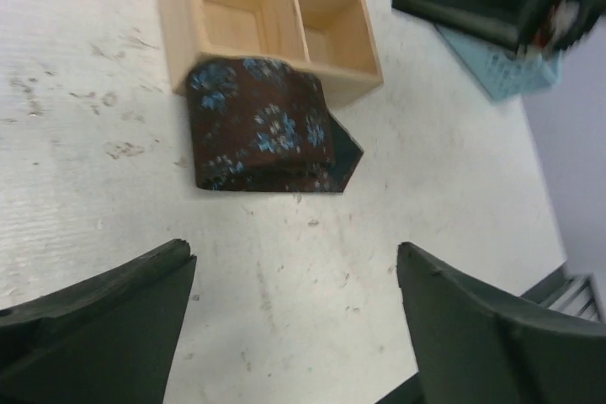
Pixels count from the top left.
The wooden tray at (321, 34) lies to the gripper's right.
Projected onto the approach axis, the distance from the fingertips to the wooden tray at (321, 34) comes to 0.26 metres.
